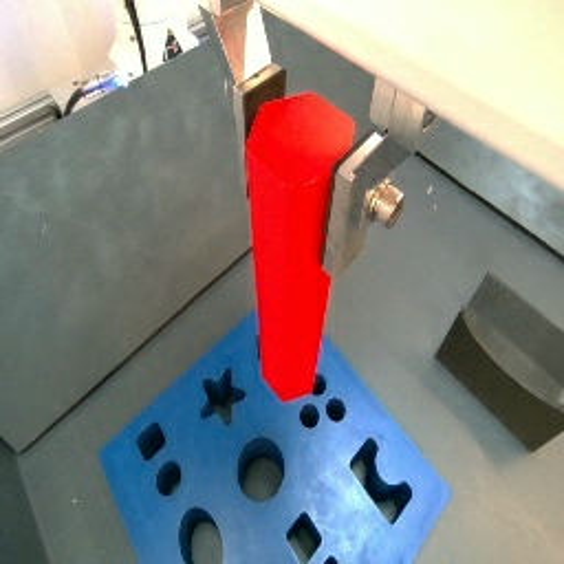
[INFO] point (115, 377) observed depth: 41.1 cm
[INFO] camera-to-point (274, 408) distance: 34.0 cm
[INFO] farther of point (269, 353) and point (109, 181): point (109, 181)
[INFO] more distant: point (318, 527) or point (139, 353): point (139, 353)
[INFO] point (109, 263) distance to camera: 39.3 cm
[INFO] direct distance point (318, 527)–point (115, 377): 26.7 cm
